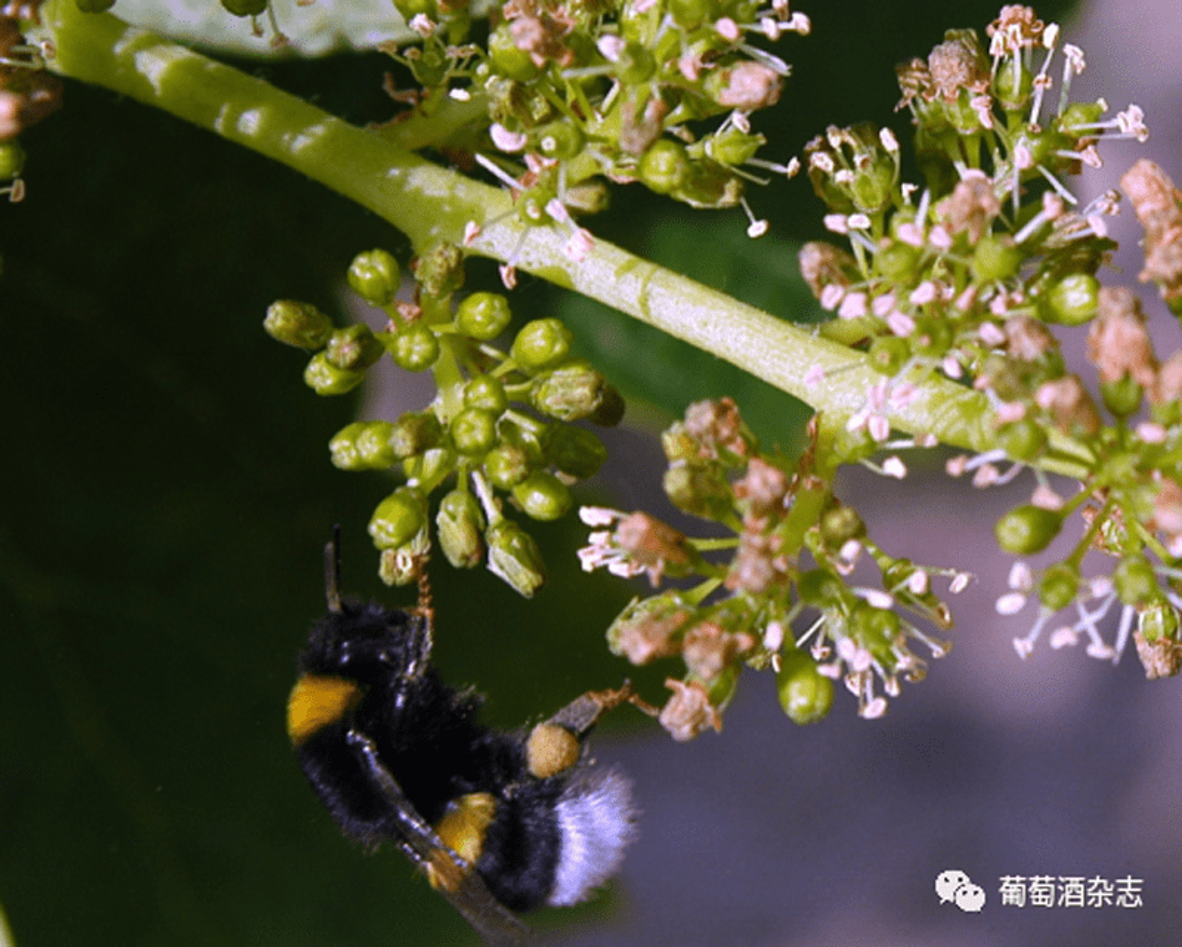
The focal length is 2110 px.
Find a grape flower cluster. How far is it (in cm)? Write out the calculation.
Location: (763, 581)
Edges: (585, 507), (922, 678)
Apparent span = sqrt((922 - 585)**2 + (678 - 507)**2) = 378 px
Real span ~ 1.3 cm
Distance = focal length * real span / apparent span = 2110 * 1.3 / 378 = 7.3 cm
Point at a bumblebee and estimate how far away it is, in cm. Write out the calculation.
Location: (452, 768)
Edges: (305, 650), (600, 884)
Apparent span = sqrt((600 - 305)**2 + (884 - 650)**2) = 377 px
Real span ~ 1.6 cm
Distance = focal length * real span / apparent span = 2110 * 1.6 / 377 = 9.0 cm
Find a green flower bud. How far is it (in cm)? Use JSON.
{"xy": [576, 395], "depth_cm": 7.4}
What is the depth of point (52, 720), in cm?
8.8
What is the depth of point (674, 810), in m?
0.109
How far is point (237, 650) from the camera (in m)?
0.091
